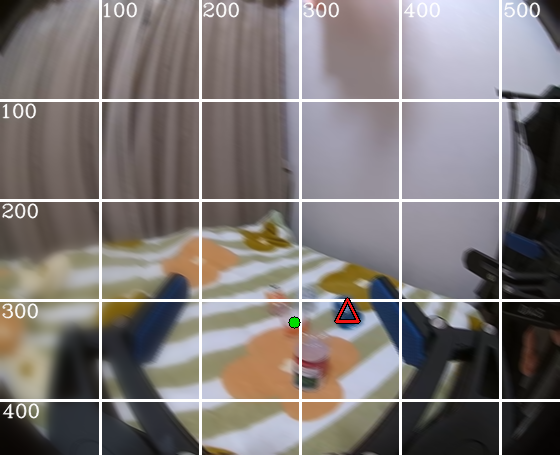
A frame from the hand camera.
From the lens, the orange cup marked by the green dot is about 50.6 centimeters away.
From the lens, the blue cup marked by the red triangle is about 51.6 centimeters away.
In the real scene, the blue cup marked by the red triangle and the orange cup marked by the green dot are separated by 14.1 centimeters, point to point.
